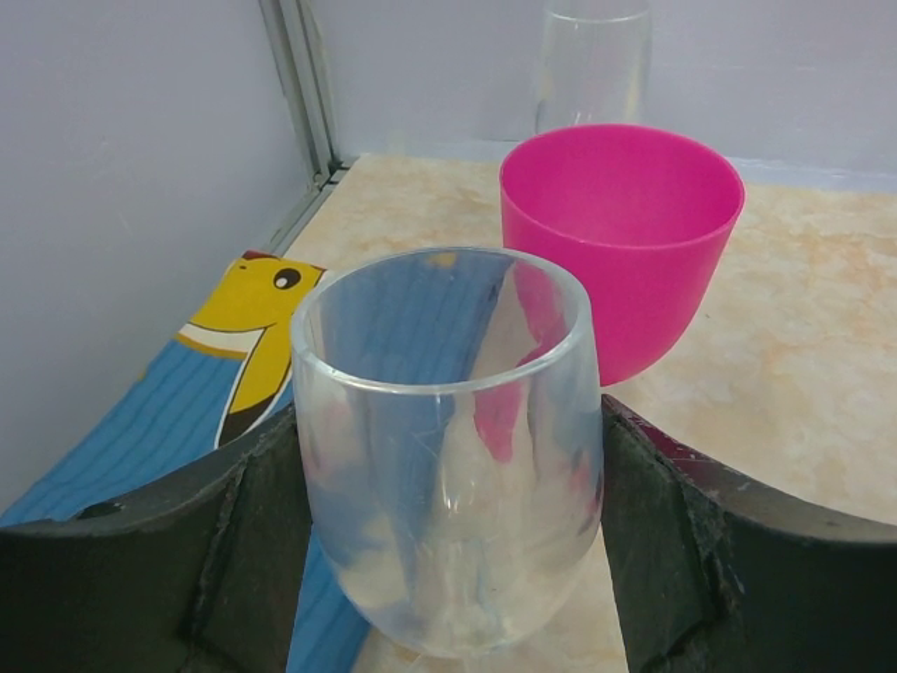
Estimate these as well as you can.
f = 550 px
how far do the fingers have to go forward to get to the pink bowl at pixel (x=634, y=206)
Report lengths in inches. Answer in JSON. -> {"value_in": 4.2}
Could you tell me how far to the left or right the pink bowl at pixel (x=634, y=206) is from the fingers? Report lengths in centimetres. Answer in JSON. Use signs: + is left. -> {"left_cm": -7.2}
